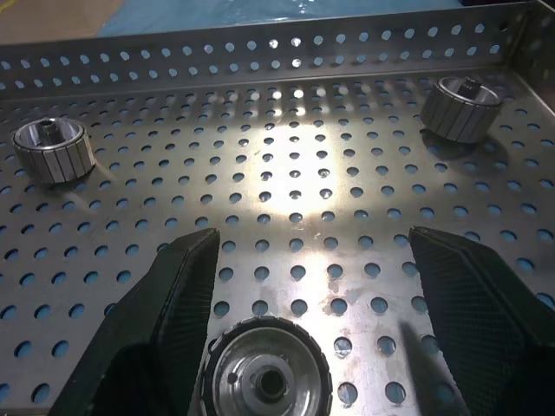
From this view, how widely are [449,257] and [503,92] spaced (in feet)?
0.596

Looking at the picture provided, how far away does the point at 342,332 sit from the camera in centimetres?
11.9

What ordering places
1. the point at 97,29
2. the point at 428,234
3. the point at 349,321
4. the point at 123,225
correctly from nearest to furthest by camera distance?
the point at 428,234 → the point at 349,321 → the point at 123,225 → the point at 97,29

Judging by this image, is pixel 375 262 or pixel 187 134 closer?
pixel 375 262

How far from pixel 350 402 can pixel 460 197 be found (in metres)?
0.104

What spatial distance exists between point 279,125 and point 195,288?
0.467ft

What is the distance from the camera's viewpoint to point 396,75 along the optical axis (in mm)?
229

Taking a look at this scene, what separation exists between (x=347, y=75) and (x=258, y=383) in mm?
207

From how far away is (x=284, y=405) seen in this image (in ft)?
0.277

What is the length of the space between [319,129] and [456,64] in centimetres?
11.4

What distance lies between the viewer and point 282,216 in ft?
0.515

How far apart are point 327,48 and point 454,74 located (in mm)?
88

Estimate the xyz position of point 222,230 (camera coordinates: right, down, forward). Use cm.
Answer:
(-2.5, 0.8, 15.4)

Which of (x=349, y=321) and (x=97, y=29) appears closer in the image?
(x=349, y=321)

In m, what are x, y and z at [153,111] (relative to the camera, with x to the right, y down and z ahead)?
(-0.082, -0.068, 0.225)

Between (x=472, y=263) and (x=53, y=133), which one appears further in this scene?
(x=53, y=133)

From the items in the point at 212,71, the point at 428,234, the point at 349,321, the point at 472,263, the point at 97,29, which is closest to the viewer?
the point at 472,263

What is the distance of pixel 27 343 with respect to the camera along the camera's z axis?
4.99 inches

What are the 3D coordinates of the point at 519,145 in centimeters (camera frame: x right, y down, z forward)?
(12.8, -3.6, 17.8)

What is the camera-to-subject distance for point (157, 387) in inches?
2.48

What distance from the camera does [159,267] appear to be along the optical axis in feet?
0.252

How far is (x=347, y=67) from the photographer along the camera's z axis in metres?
0.229

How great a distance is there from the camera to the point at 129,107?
0.755ft
